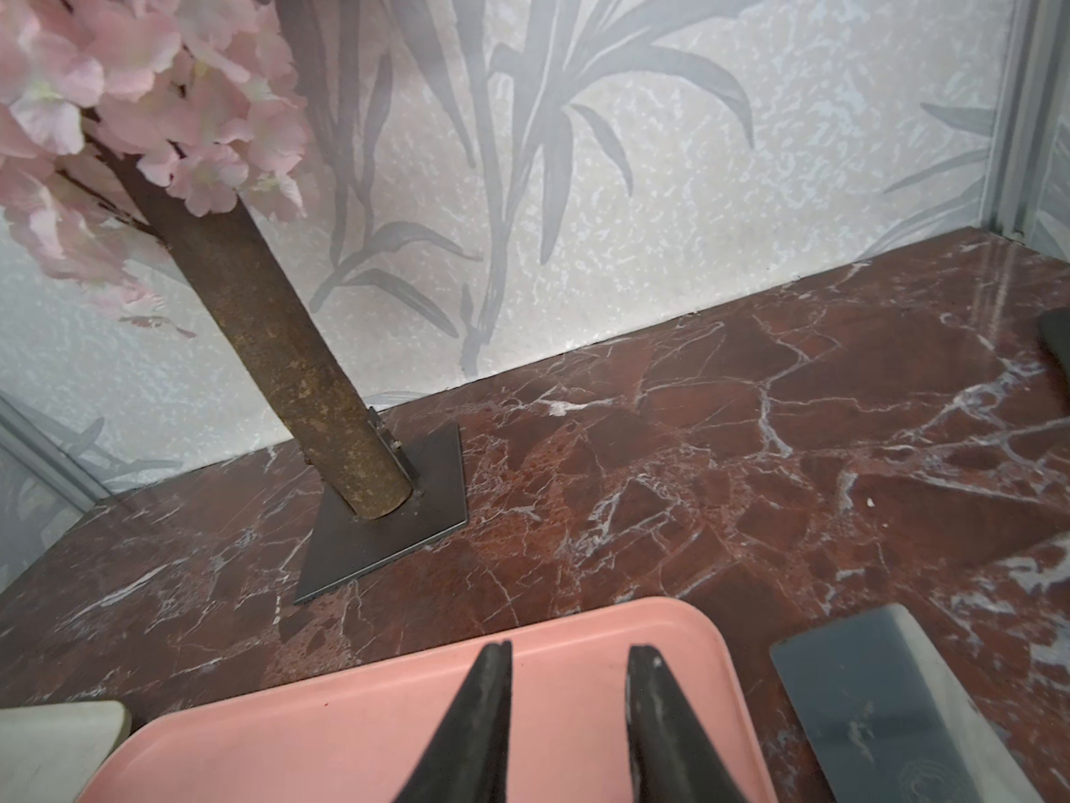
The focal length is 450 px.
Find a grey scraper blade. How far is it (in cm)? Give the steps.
Location: (904, 740)
Endpoints: (820, 765), (967, 694)
Apparent size = √((967 - 820)² + (765 - 694)²) = 163 px
Real size ≈ 6.3 cm
Distance from the camera = focal length × real size / apparent size = 450 × 6.3 / 163 = 17.4 cm
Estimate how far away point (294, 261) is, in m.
0.500
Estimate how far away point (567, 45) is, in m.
0.407
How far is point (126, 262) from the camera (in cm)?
24.7
